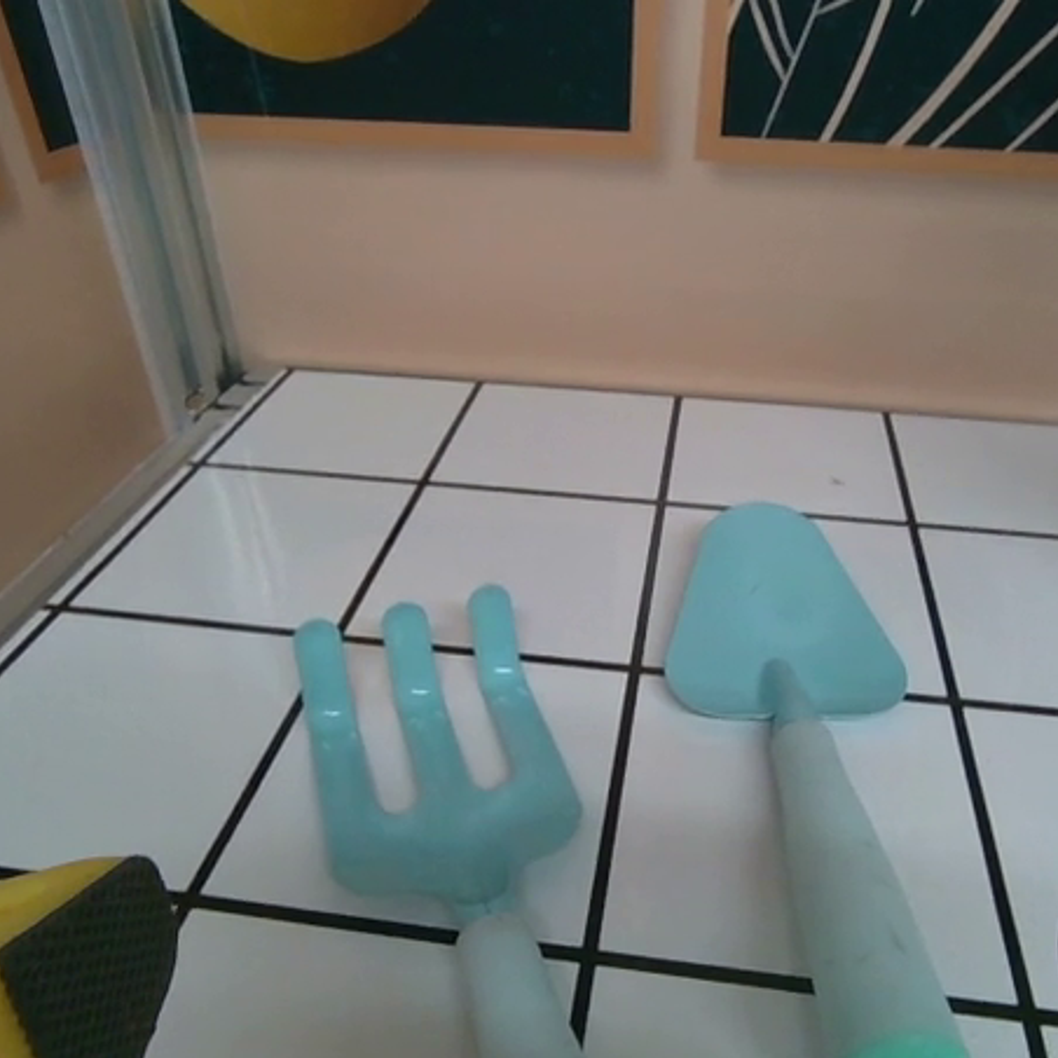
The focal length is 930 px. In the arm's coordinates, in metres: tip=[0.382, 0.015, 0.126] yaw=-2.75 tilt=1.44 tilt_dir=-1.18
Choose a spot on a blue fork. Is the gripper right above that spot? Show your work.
Blue fork: at (434, 761)
Where the gripper would land: below the image
Error right in the image: about -0.048 m
Error up in the image: about 0.125 m
Image right, in the arm's axes = (cos(yaw), sin(yaw)) = (cos(-2.75), sin(-2.75)) = (-0.924, -0.382)
Image up, in the arm's axes = (-sin(yaw), cos(yaw)) = (0.382, -0.924)
Move = error right * image right + error up * image up = -0.048 * (-0.924, -0.382) + 0.125 * (0.382, -0.924) = (0.092, -0.097) m
New position = tip + move = (0.382, 0.015) + (0.092, -0.097) = (0.474, -0.082) m
Length of the move = sqrt(0.092^2 + (-0.097)^2) = 0.134 m
Lined up (within 0.02 m)? 0.134 >= 0.02, so no
